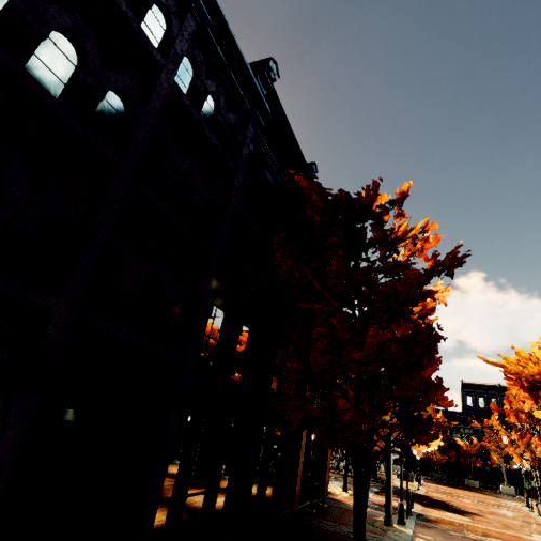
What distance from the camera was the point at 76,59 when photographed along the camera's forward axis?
5.44 metres

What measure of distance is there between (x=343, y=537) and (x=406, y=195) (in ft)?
39.2

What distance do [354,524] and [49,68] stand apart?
10.9 meters

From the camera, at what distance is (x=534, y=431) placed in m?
40.2

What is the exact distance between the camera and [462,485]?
39584mm

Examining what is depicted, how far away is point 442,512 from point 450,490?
1713 centimetres

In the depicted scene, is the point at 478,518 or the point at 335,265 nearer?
the point at 335,265

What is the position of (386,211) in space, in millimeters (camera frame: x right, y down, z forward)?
(3685, -1858, 10608)

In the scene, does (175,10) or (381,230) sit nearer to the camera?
(175,10)

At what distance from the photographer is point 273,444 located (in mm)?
12876

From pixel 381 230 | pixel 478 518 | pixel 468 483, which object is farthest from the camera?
pixel 468 483

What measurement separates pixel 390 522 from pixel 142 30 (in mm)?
18480

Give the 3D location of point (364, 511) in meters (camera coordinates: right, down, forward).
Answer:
(2.38, 6.06, 8.45)

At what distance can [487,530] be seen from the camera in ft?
55.7

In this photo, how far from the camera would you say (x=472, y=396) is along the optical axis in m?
50.5

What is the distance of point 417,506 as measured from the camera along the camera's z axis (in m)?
21.1

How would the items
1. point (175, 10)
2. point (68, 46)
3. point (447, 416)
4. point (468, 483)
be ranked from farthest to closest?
point (447, 416)
point (468, 483)
point (175, 10)
point (68, 46)

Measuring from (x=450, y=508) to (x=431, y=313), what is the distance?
1520 centimetres

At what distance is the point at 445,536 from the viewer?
14614 mm

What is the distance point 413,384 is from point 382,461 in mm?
40397

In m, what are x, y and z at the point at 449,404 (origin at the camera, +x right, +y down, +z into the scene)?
(7.85, 5.85, 14.50)

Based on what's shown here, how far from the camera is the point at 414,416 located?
8.50 metres

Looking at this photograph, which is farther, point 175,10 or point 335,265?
point 335,265
